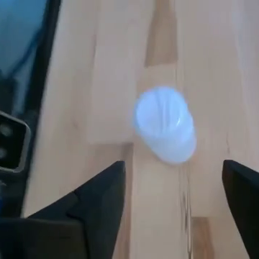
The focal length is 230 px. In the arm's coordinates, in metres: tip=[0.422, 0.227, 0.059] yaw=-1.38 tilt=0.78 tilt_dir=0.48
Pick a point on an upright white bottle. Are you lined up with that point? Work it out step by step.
Upright white bottle: at (166, 133)
Going straight down, the gripper lands at: (194, 187)
Offset right in the picture ≈ -0.006 m
Offset up in the picture ≈ 0.021 m
Picture right, in the arm's axes = (cos(yaw), sin(yaw)) = (cos(-1.38), sin(-1.38)) = (0.190, -0.982)
Picture up, in the arm's axes = (-sin(yaw), cos(yaw)) = (0.982, 0.190)
Move = offset right * picture right + offset up * picture up = -0.006 * (0.190, -0.982) + 0.021 * (0.982, 0.190) = (0.019, 0.010) m
Goal = tip + move = (0.422, 0.227) + (0.019, 0.010) = (0.441, 0.237) m
Length of the move = sqrt(0.019^2 + 0.010^2) = 0.021 m
Lined up (within 0.02 m)? 0.021 >= 0.02, so no
